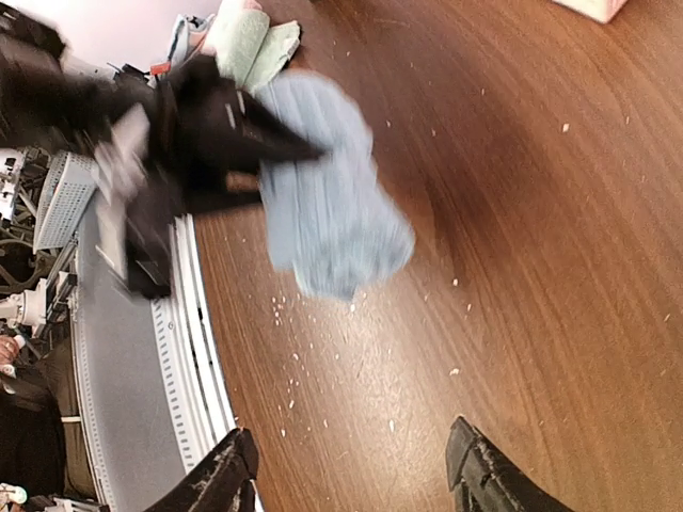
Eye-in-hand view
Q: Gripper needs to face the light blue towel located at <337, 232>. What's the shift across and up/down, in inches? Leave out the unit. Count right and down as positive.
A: (-0.2, -1.2)
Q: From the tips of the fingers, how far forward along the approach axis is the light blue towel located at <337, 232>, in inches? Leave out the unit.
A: 3.6
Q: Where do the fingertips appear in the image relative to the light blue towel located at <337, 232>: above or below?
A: below
